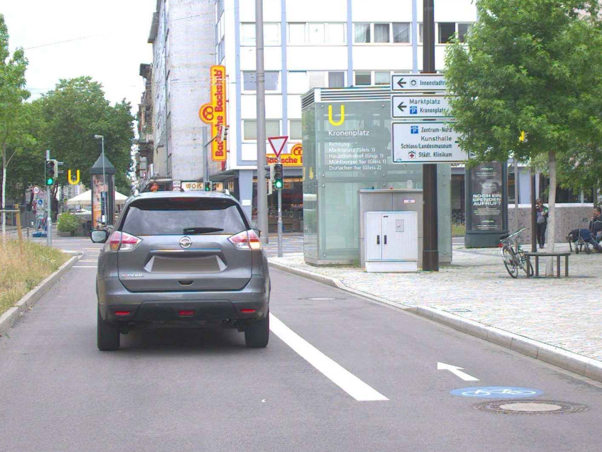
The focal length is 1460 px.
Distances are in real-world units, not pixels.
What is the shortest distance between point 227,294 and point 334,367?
4.16 feet

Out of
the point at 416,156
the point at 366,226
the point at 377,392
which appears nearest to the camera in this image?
the point at 377,392

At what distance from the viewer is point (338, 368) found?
46.1 feet

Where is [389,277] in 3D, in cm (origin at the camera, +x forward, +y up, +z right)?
(3094, -109, 188)

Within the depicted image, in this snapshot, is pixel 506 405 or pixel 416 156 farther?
pixel 416 156

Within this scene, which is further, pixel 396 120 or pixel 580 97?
pixel 396 120

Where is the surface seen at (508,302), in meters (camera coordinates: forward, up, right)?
(22.83, -1.18, 3.24)

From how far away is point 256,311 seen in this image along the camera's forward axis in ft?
47.4

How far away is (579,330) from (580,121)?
12848 millimetres

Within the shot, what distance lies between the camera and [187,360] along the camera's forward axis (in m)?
15.0

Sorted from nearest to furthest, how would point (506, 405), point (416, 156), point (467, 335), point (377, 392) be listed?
point (506, 405) → point (377, 392) → point (467, 335) → point (416, 156)

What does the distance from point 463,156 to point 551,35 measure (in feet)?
14.8

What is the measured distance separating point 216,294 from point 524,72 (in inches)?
600

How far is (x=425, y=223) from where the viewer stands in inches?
1273

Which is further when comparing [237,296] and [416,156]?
[416,156]

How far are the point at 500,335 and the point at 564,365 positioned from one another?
2580mm

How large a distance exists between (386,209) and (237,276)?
20.8 meters

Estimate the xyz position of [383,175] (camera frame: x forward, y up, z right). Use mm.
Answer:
(36086, 1240, 2027)

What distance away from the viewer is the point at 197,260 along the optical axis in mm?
14266

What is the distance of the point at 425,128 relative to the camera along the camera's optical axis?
33.0m

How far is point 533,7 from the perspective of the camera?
2947 cm

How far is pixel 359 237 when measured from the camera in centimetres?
3605

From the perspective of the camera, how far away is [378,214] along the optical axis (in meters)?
35.0
